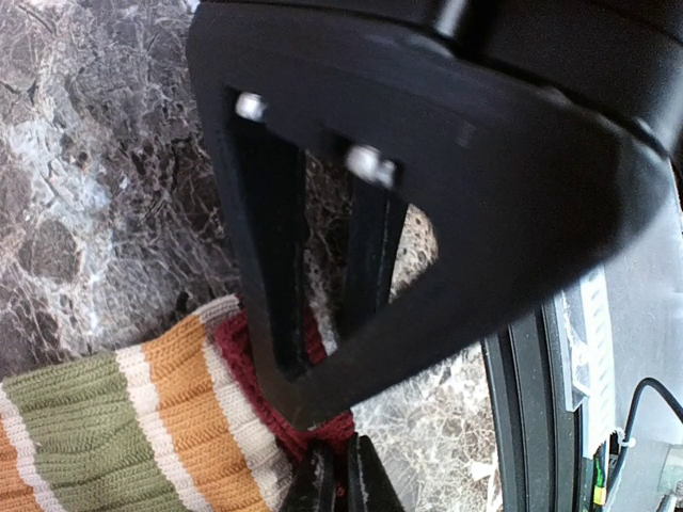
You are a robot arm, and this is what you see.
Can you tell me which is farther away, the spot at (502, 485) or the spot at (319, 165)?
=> the spot at (502, 485)
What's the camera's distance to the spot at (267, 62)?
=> 4.0 cm
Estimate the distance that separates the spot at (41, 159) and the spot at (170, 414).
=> 7.3 cm
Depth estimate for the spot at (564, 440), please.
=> 16.0 cm
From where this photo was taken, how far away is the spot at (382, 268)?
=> 9.5 cm
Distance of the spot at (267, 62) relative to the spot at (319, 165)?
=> 6.9 cm
